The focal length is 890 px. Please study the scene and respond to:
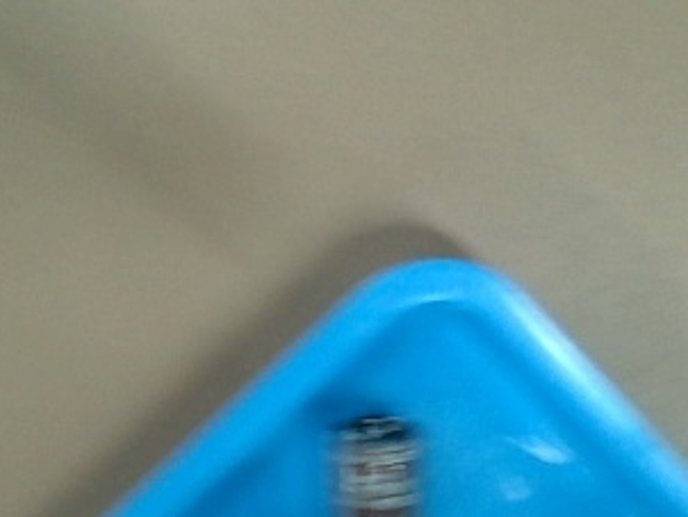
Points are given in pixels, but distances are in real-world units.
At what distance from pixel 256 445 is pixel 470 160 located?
5.05 inches

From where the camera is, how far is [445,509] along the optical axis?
12.94 inches

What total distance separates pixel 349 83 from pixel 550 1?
7.1cm

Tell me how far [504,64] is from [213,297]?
5.07 inches

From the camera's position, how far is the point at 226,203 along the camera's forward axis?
30.9cm

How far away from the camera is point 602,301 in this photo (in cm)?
31.7

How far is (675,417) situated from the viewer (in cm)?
32.6

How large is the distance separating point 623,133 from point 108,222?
0.18 metres

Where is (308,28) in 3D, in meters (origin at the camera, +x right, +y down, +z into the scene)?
(-0.012, -0.077, 0.298)

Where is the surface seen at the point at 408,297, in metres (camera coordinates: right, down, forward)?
(0.020, 0.012, 0.283)

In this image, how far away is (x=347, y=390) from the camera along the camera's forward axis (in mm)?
320

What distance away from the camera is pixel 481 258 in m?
0.31

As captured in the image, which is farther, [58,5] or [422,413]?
[422,413]

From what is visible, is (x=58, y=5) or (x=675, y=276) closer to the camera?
(x=58, y=5)

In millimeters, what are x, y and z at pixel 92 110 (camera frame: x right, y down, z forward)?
(-87, -51, 302)

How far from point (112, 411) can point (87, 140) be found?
99 mm

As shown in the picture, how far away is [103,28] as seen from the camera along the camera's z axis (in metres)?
0.30

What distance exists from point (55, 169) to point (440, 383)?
0.513ft

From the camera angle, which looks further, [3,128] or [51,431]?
[51,431]

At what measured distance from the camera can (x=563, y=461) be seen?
0.33 m

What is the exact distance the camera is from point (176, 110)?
30.3 cm
